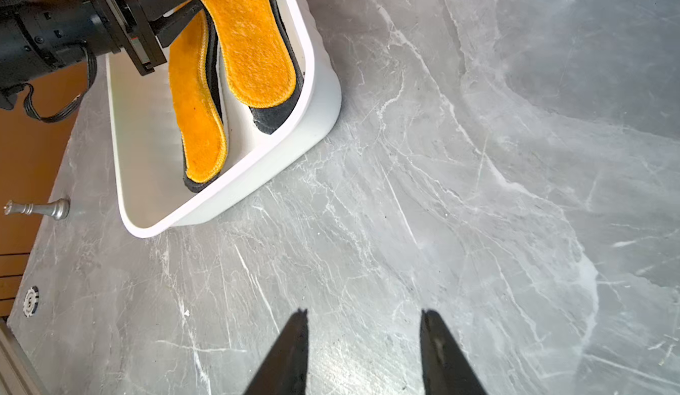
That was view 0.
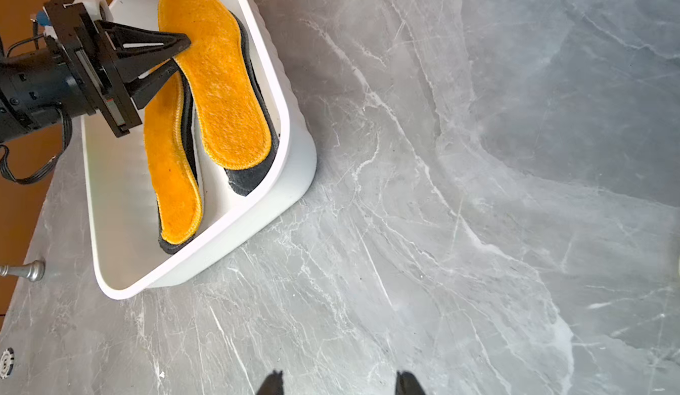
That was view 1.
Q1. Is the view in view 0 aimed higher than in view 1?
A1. no

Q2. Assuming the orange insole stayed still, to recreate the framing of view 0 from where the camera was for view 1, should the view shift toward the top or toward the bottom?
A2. toward the bottom

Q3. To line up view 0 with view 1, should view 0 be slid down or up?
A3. down

